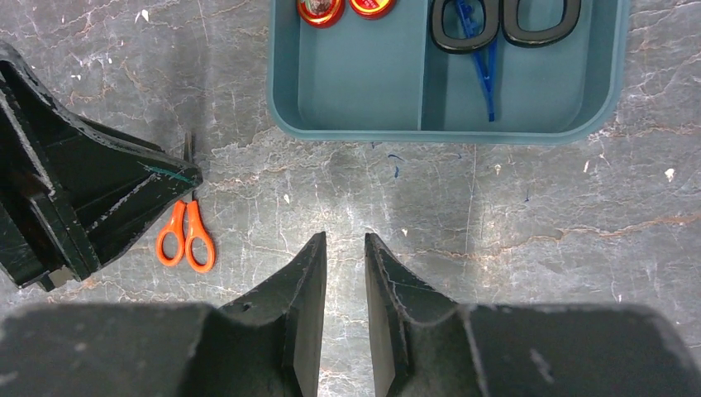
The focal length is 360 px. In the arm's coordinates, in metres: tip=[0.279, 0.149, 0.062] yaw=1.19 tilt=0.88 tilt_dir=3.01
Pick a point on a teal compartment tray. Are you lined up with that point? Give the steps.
Teal compartment tray: at (366, 84)
Where the gripper would land if lowered vertically: (373, 225)
Error right in the picture: about -0.003 m
Error up in the picture: about 0.077 m
Picture right, in the arm's axes = (cos(yaw), sin(yaw)) = (cos(1.19), sin(1.19)) = (0.372, 0.928)
Picture up, in the arm's axes = (-sin(yaw), cos(yaw)) = (-0.928, 0.372)
Move = error right * picture right + error up * picture up = -0.003 * (0.372, 0.928) + 0.077 * (-0.928, 0.372) = (-0.073, 0.026) m
New position = tip + move = (0.279, 0.149) + (-0.073, 0.026) = (0.206, 0.175) m
Length of the move = sqrt((-0.073)^2 + 0.026^2) = 0.077 m
Lined up (within 0.02 m)? 0.077 >= 0.02, so no
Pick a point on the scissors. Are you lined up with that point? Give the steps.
Scissors: at (174, 227)
Where the gripper would land if lowered vertically: (373, 225)
Error right in the picture: about -0.136 m
Error up in the picture: about -0.005 m
Picture right, in the arm's axes = (cos(yaw), sin(yaw)) = (cos(1.19), sin(1.19)) = (0.372, 0.928)
Picture up, in the arm's axes = (-sin(yaw), cos(yaw)) = (-0.928, 0.372)
Move = error right * picture right + error up * picture up = -0.136 * (0.372, 0.928) + (-0.005) * (-0.928, 0.372) = (-0.046, -0.128) m
New position = tip + move = (0.279, 0.149) + (-0.046, -0.128) = (0.233, 0.021) m
Length of the move = sqrt((-0.046)^2 + (-0.128)^2) = 0.136 m
Lined up (within 0.02 m)? 0.136 >= 0.02, so no
